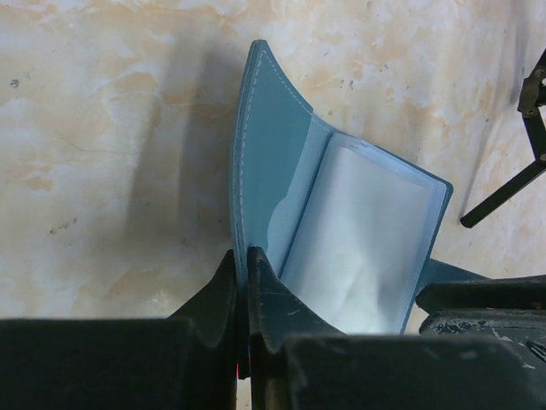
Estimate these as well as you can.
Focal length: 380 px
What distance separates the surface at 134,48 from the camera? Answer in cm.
It's 12.4 cm away.
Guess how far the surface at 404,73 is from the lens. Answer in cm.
Roughly 21.5 cm.
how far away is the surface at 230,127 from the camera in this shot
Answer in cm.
I'd say 15.2 cm.
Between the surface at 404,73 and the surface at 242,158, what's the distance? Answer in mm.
Around 140 mm, point to point.
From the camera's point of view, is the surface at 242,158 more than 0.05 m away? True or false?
true
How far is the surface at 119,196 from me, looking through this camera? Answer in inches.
It's 5.1 in away.
